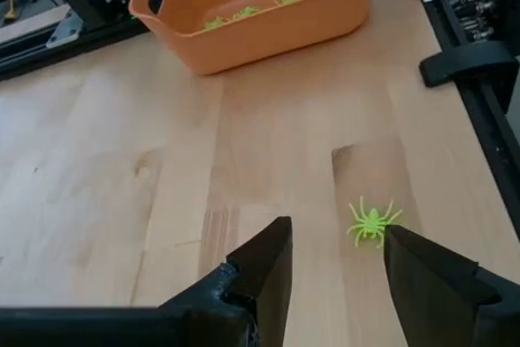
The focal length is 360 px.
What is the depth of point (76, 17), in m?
0.477
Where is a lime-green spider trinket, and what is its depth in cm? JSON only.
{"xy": [372, 219], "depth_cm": 21.0}
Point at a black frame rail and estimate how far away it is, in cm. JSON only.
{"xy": [507, 161], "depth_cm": 21.2}
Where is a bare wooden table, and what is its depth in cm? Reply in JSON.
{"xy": [77, 172], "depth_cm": 33.0}
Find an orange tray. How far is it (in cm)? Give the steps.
Pixel: (256, 17)
Endpoints: (143, 23), (362, 23)
Apparent span = 362 - 143 = 219 px
Actual span ≈ 18.4 cm
Depth = focal length × actual span / apparent span = 360 × 18.4 / 219 = 30.2 cm
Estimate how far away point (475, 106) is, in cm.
23.9
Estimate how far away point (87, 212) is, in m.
0.296
